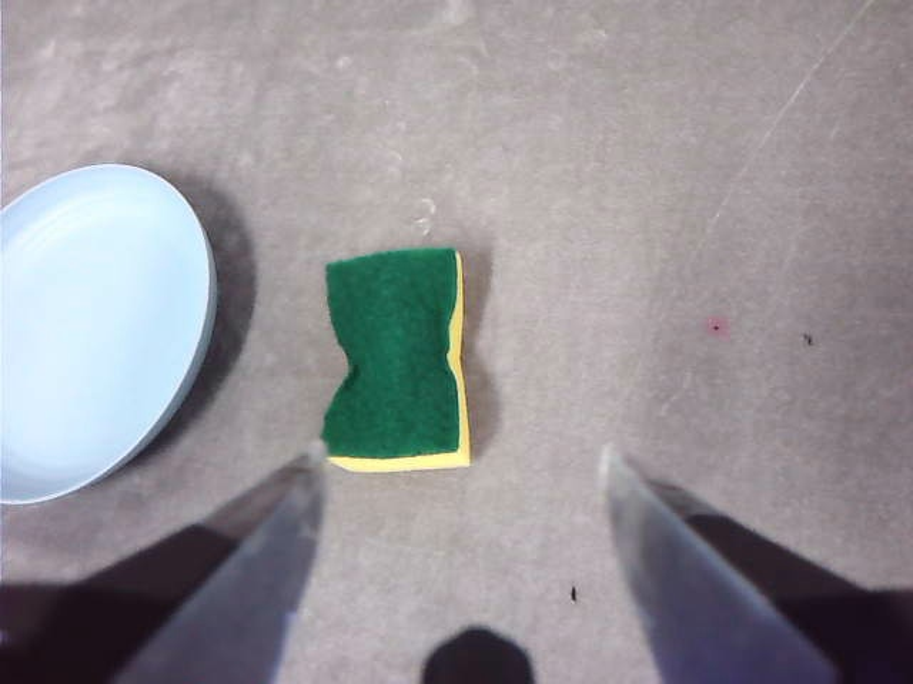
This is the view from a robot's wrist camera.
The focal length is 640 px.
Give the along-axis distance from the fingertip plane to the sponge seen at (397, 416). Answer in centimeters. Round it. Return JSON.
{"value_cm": 14}

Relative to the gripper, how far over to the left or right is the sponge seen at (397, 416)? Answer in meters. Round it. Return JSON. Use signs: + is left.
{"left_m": 0.03}

